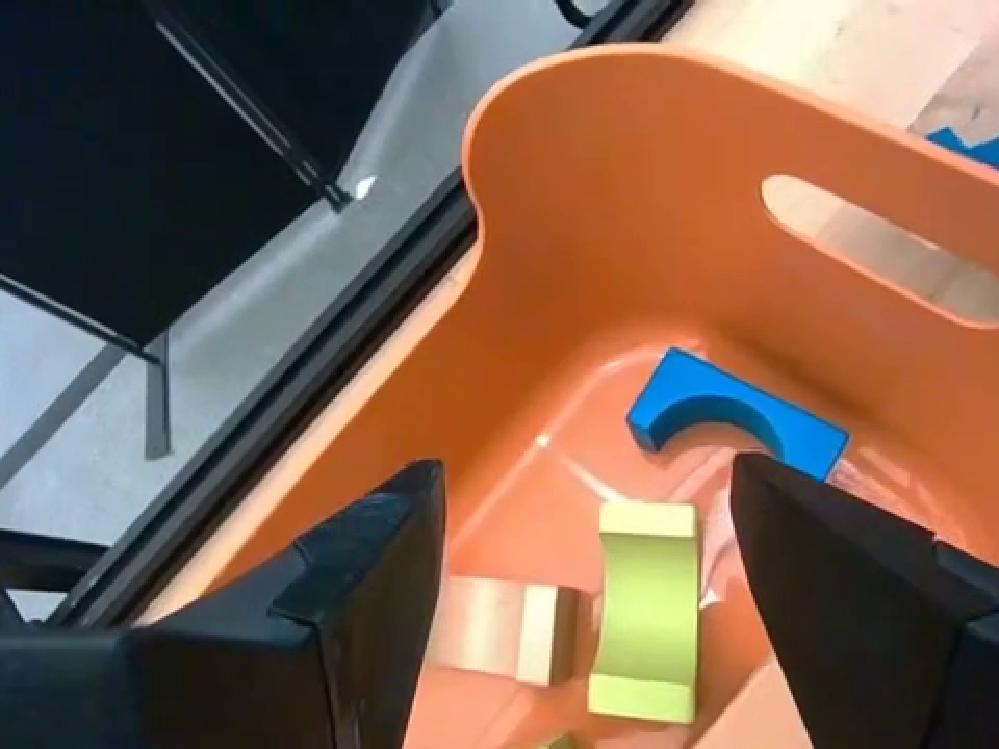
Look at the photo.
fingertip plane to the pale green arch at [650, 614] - 7 cm.
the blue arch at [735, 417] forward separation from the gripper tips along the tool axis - 10 cm.
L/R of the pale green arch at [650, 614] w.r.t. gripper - Right.
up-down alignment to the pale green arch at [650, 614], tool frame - 8 cm down.
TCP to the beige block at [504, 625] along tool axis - 7 cm.
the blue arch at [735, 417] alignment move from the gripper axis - 6 cm to the right; 3 cm down.
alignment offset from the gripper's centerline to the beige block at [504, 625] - 2 cm to the left; 9 cm down.
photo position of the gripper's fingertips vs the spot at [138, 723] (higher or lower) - Higher.
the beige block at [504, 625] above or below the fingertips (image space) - Below.
